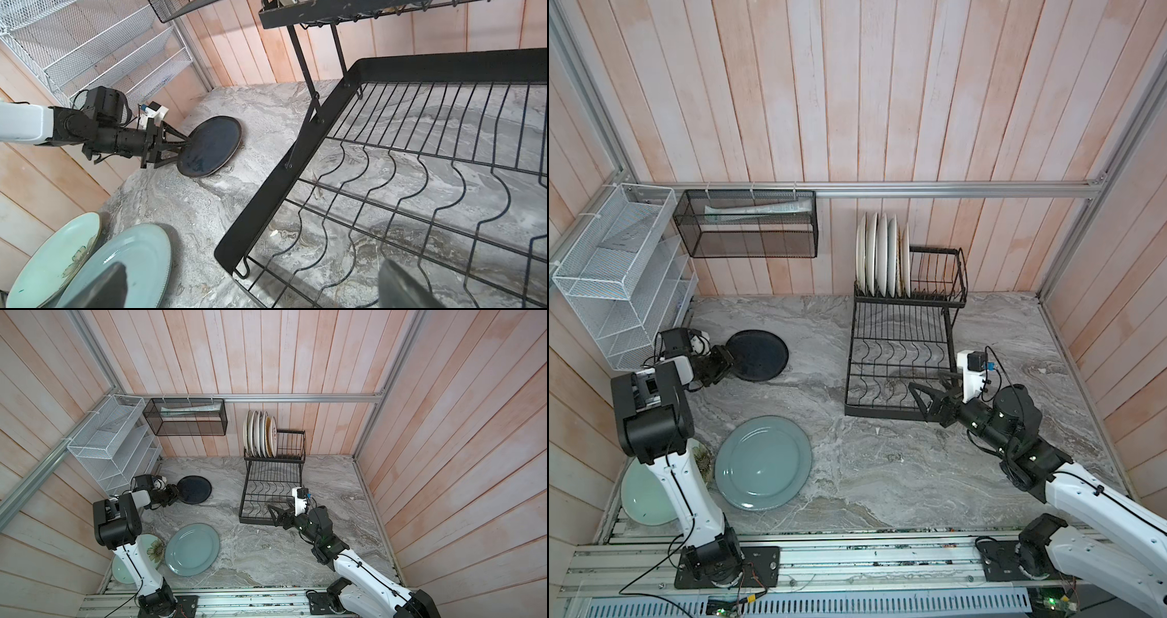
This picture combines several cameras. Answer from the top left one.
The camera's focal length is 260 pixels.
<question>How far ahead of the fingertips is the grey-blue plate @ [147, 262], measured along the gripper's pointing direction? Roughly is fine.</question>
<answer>Approx. 23 cm.</answer>
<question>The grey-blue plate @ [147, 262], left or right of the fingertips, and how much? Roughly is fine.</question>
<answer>Left: 17 cm.</answer>
